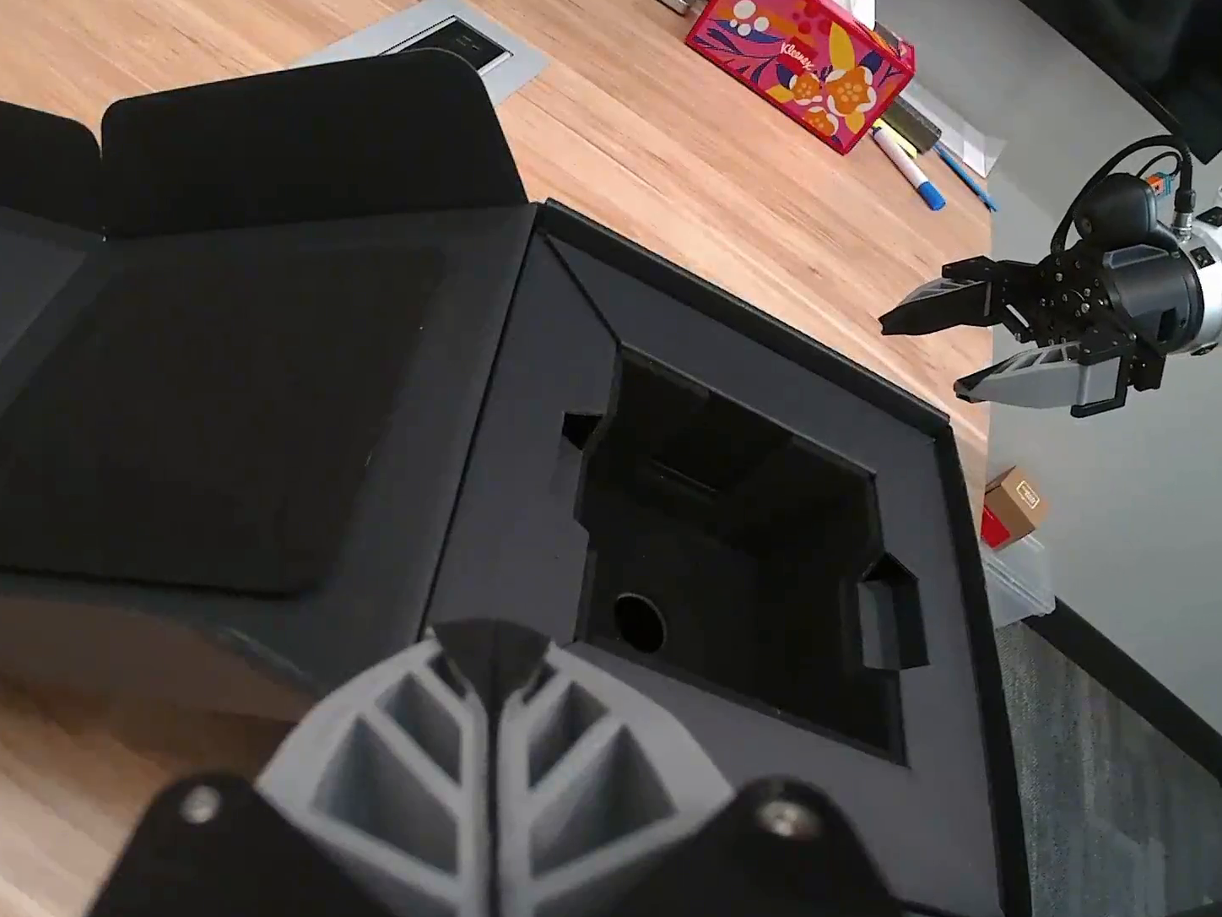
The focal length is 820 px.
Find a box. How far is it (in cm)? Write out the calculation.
Pixel: (767, 29)
Edge pixels: (766, 98), (833, 4)
Size in pixels = sqrt((833 - 766)^2 + (98 - 4)^2) = 115 px
Physical size: about 11.8 cm
Depth = focal length * physical size / size in pixels = 820 * 11.8 / 115 = 84.1 cm
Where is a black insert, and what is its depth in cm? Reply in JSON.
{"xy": [738, 569], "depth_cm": 37.1}
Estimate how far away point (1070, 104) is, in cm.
111.6
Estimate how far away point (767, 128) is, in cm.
85.8
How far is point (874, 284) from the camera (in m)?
0.754
